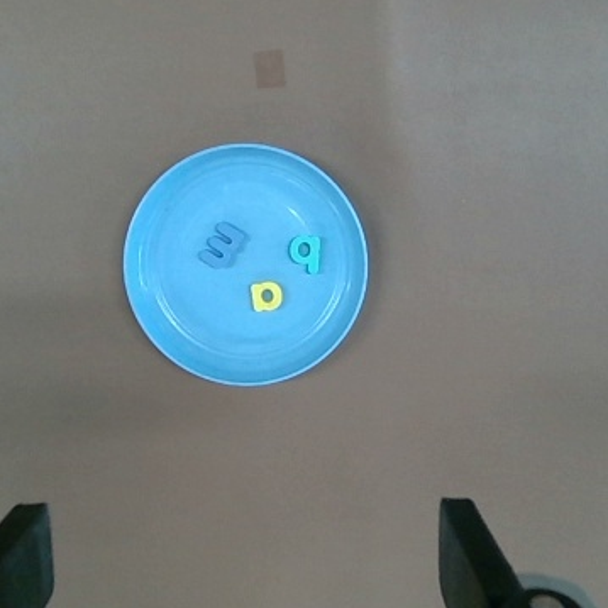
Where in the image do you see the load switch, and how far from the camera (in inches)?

load switch not visible

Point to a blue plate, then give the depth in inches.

<200, 332>, 21.8 inches

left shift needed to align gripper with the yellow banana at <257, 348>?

yellow banana not found

